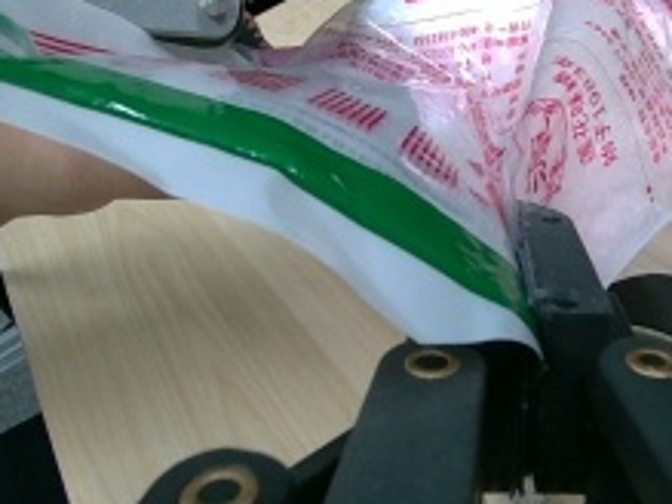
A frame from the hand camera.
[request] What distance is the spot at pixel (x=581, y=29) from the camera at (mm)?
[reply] Approximately 157 mm.
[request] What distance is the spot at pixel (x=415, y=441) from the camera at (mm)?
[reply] Approximately 62 mm.
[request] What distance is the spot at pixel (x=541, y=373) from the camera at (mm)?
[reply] Approximately 77 mm.
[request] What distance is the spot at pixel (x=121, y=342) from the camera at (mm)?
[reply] Approximately 327 mm.
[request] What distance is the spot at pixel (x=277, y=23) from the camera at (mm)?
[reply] Approximately 524 mm.
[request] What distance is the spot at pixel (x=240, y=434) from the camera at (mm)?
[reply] Approximately 267 mm.
